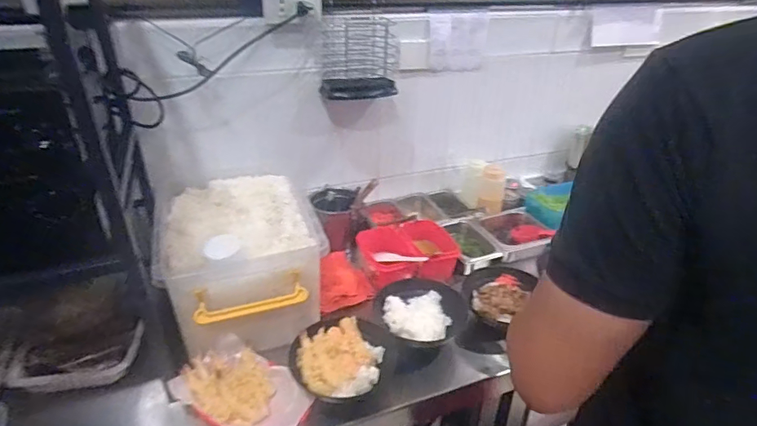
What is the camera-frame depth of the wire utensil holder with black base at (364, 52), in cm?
110.3
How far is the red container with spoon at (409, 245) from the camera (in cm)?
111.5
